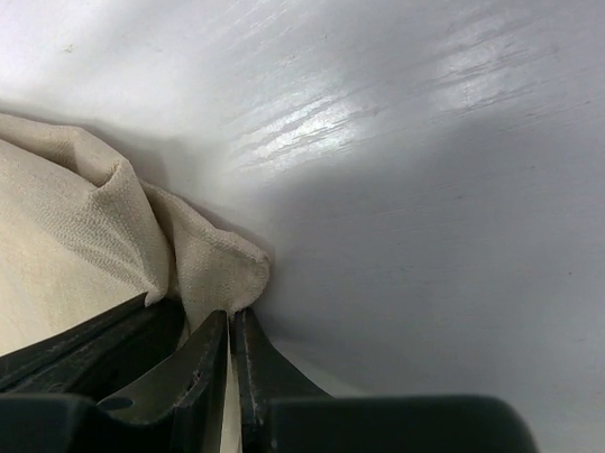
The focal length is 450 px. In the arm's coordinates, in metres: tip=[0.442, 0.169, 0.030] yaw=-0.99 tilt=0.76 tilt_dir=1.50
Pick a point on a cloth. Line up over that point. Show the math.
Cloth: pixel (42, 224)
Spot straight below the gripper: (234, 317)
Gap right in the image ≈ -0.073 m
Gap up in the image ≈ 0.024 m
Image right, in the arm's axes = (cos(yaw), sin(yaw)) = (cos(-0.99), sin(-0.99)) = (0.549, -0.836)
Image up, in the arm's axes = (-sin(yaw), cos(yaw)) = (0.836, 0.549)
Move = gap right × image right + gap up × image up = -0.073 × (0.549, -0.836) + 0.024 × (0.836, 0.549) = (-0.020, 0.074) m
Target = tip + move = (0.442, 0.169) + (-0.020, 0.074) = (0.422, 0.243) m
Distance to move = √((-0.020)² + 0.074²) = 0.077 m
Lined up before the move (within 0.02 m)? 0.077 ≥ 0.02, so no
